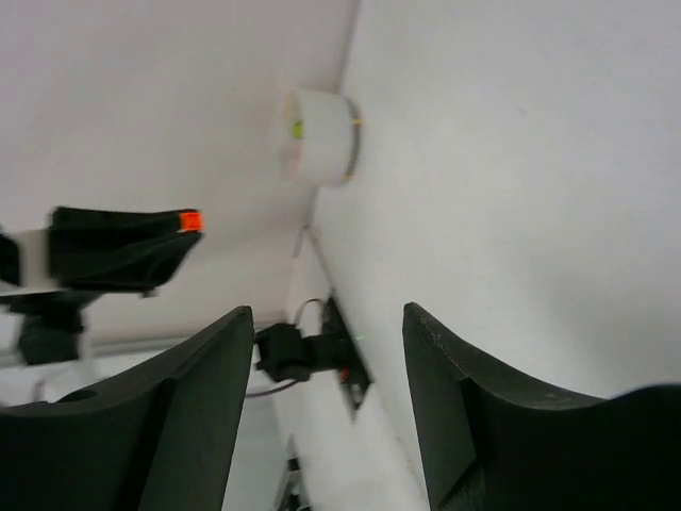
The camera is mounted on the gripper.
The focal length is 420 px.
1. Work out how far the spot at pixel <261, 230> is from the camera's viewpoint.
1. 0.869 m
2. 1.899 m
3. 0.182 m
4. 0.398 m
1
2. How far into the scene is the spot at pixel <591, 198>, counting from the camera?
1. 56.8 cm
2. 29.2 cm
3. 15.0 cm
2
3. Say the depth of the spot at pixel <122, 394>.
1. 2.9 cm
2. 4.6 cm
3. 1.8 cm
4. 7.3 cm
4
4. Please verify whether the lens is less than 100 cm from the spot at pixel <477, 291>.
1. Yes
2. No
1
